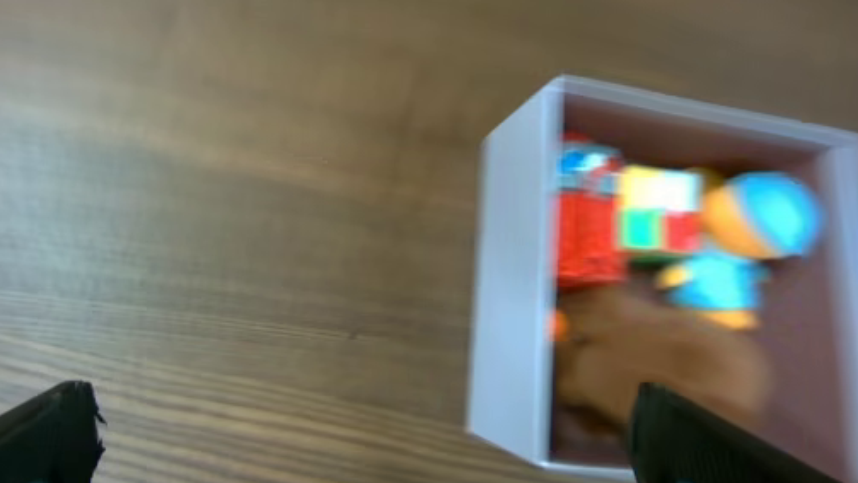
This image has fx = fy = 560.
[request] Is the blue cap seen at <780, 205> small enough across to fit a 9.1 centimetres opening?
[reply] Yes.
